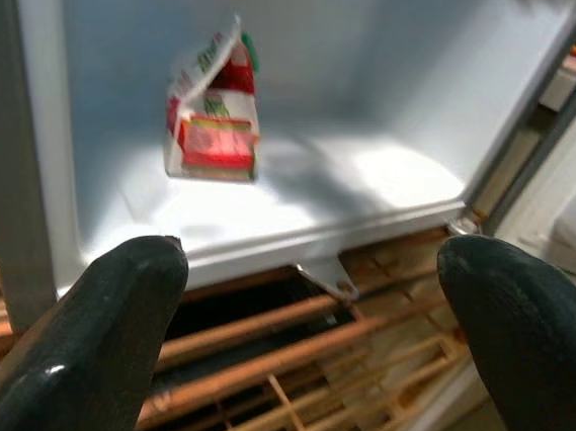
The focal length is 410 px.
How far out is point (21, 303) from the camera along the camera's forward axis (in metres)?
0.205

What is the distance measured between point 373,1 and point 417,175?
0.639 ft

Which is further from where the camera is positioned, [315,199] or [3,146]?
[315,199]

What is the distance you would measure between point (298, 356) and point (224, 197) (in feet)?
0.399

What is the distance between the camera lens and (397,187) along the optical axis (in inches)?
15.38

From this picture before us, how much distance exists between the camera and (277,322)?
27.8 centimetres

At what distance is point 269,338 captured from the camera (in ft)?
0.923

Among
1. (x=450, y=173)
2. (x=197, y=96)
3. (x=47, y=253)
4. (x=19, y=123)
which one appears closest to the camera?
(x=19, y=123)

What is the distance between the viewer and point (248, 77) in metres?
0.278

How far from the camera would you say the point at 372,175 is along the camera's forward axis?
0.394 m

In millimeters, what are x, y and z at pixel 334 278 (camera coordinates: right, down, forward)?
(36, 49, 316)

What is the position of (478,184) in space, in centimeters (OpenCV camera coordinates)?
(18.6, -3.0, 40.1)

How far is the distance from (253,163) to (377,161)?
158 millimetres

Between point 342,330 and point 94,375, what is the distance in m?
0.245

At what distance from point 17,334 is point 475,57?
410 millimetres

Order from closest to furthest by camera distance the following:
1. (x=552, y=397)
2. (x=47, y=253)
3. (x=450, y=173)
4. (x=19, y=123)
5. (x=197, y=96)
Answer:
(x=552, y=397)
(x=19, y=123)
(x=47, y=253)
(x=197, y=96)
(x=450, y=173)

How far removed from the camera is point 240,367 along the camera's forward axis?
24.3 cm

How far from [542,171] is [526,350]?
13.13 inches

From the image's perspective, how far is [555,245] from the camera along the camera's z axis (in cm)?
35.0

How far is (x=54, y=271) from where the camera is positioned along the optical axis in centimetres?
20.4

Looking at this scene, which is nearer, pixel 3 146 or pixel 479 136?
pixel 3 146

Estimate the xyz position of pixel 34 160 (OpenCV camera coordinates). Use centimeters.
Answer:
(-10.4, -2.3, 16.6)

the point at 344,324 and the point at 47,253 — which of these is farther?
the point at 344,324
